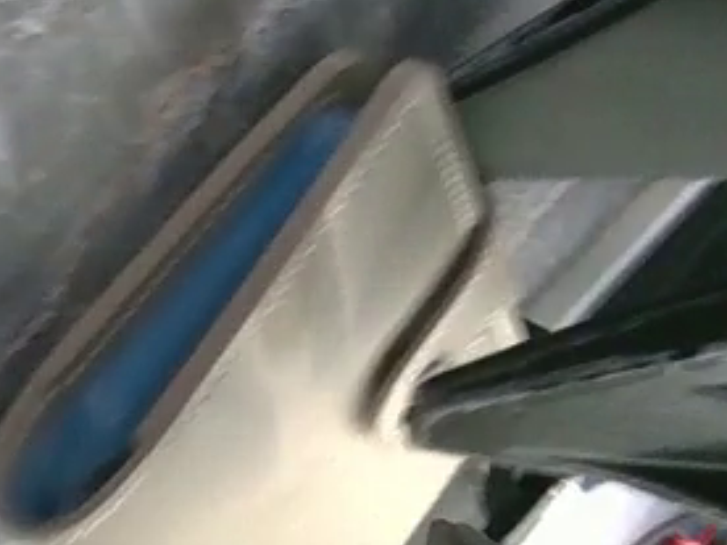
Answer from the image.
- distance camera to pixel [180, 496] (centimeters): 14
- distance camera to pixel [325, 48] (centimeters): 15
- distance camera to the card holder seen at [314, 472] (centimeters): 17
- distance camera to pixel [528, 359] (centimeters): 14
